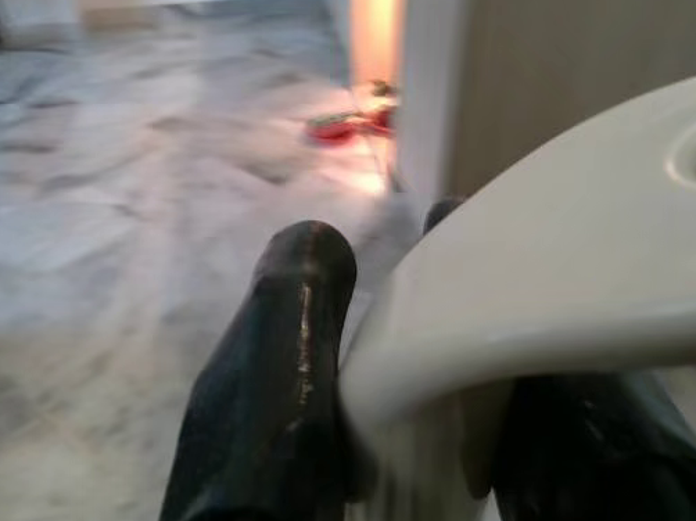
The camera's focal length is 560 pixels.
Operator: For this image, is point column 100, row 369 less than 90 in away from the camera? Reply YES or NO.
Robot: YES.
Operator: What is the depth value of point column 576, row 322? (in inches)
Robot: 2.8 in.
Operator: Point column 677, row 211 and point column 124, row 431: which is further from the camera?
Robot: Point column 124, row 431.
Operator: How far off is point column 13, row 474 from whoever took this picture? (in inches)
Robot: 33.6 in.
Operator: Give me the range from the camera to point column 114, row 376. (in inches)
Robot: 38.6 in.
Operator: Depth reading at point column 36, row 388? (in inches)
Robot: 37.9 in.
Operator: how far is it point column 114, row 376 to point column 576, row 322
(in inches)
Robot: 40.6 in.
